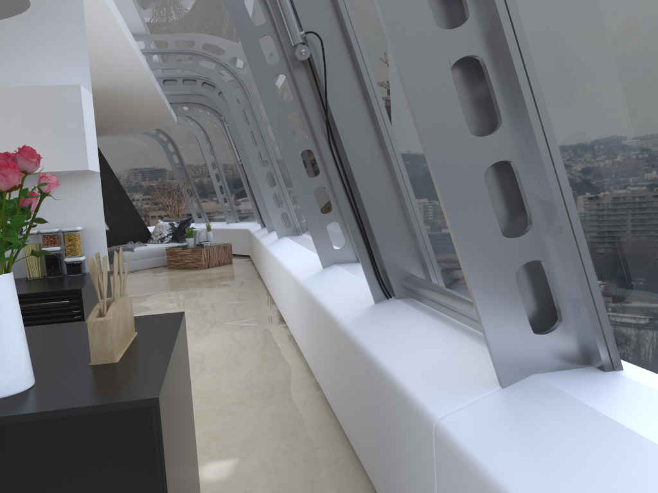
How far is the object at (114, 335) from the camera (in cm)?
174.0
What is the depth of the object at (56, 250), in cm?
369.7
